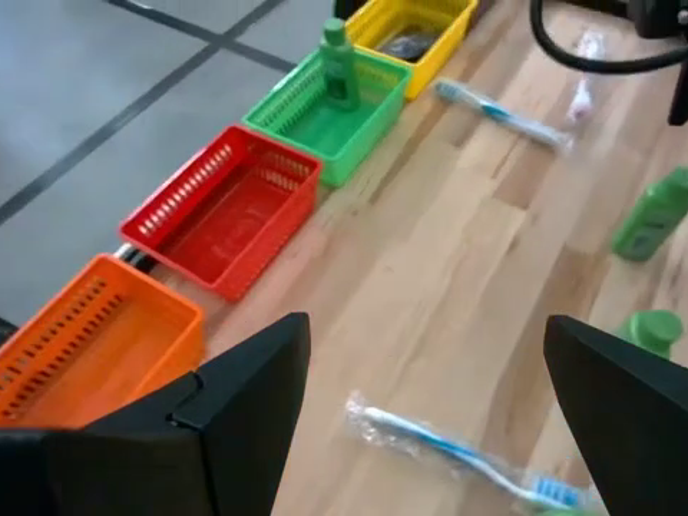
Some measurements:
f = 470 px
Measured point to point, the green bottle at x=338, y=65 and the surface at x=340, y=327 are 28.1 centimetres apart.
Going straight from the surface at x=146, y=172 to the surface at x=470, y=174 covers 149.4 centimetres.
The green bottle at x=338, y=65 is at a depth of 49.4 centimetres.
